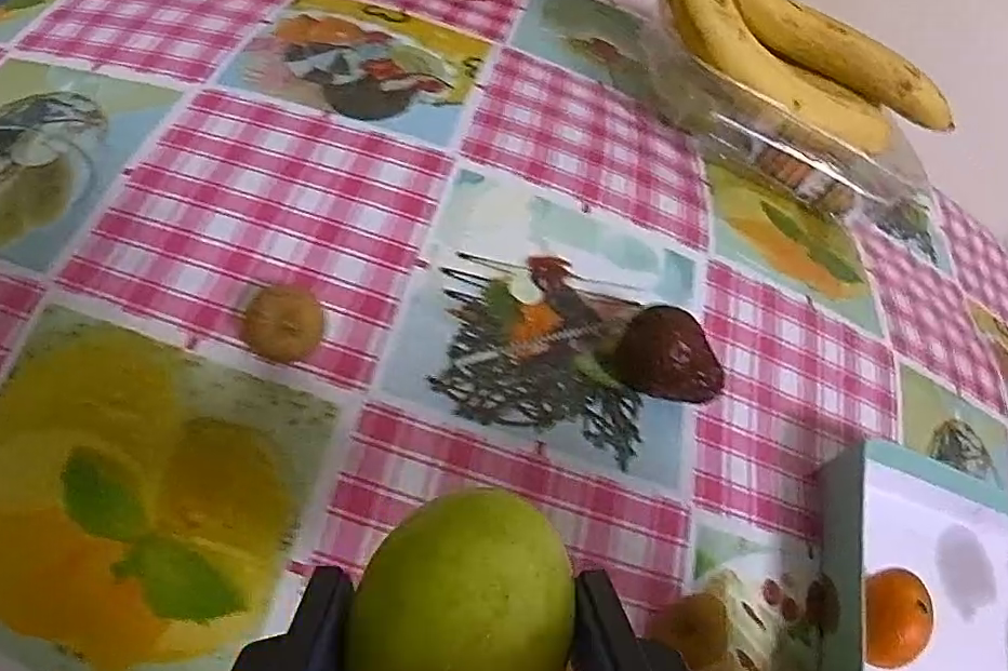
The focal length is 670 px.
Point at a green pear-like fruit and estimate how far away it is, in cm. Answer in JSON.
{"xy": [463, 654], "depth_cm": 9.1}
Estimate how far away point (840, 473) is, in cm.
23.2
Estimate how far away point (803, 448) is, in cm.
25.4
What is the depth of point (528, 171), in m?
0.278
